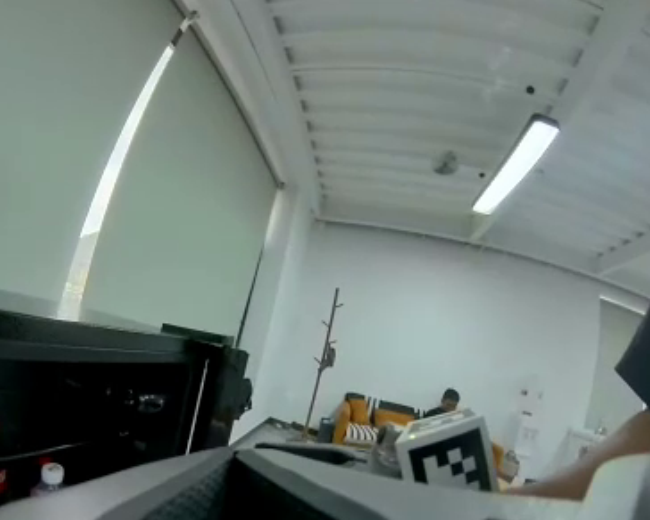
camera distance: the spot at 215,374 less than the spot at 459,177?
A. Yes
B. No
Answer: A. Yes
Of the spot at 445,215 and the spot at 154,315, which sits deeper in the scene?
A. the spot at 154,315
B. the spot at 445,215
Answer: B. the spot at 445,215
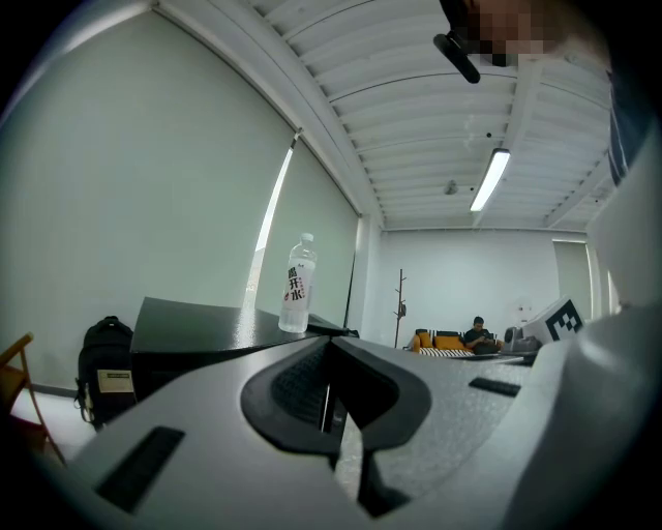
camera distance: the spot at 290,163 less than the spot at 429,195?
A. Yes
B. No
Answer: A. Yes
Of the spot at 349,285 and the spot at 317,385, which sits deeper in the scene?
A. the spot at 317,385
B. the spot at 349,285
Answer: B. the spot at 349,285
